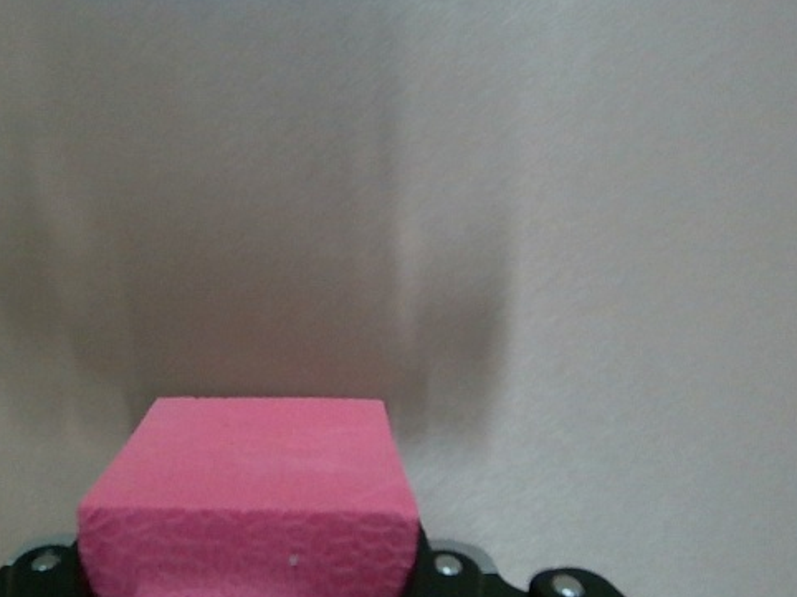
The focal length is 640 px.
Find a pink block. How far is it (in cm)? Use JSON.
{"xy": [250, 528], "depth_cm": 11.1}
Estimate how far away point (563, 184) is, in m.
0.154
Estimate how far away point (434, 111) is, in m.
0.155
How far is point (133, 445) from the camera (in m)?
0.134
